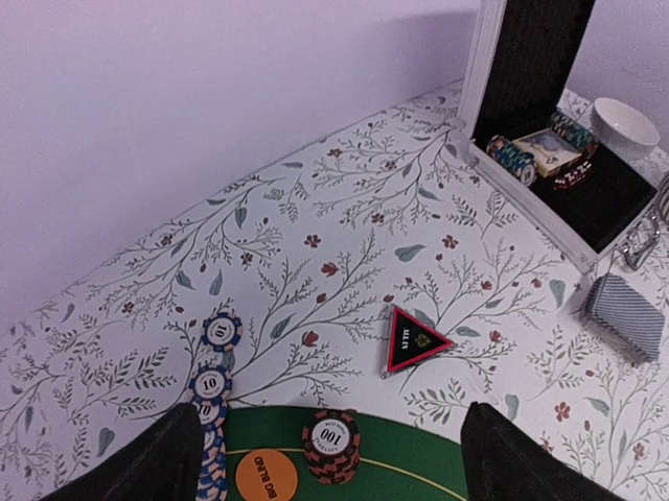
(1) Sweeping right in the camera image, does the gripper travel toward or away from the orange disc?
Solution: away from
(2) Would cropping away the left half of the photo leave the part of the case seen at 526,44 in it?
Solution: yes
